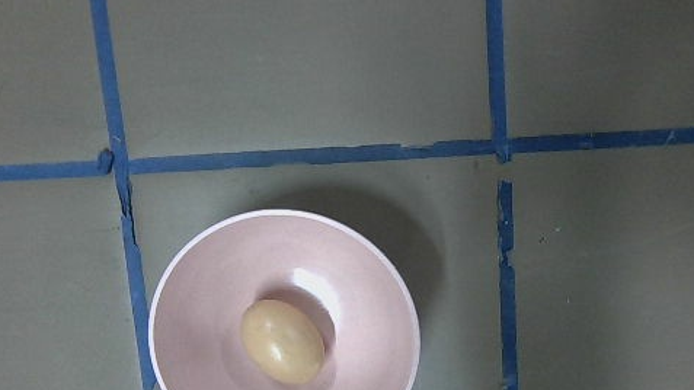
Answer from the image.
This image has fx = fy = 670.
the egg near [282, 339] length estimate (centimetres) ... 6
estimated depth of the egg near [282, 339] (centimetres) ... 41
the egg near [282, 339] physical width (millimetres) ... 41
